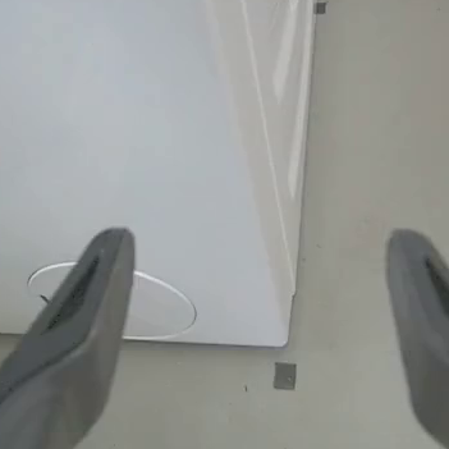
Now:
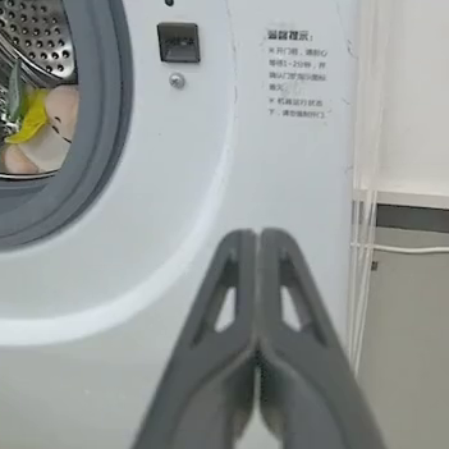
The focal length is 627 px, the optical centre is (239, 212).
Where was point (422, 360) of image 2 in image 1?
[385, 111]
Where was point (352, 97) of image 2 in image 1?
out of view
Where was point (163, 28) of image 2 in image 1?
out of view
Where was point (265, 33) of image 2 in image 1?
out of view
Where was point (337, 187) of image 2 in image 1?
out of view
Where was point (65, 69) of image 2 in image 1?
out of view
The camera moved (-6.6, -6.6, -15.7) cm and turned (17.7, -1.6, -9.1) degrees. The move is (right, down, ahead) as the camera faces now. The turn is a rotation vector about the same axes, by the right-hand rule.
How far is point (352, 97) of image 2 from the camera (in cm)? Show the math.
Match in image 1: out of view, so can't triangulate
Depth by eye ≈ 31.7 cm
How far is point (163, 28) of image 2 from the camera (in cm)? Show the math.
Match in image 1: out of view, so can't triangulate
Depth by eye ≈ 34.1 cm
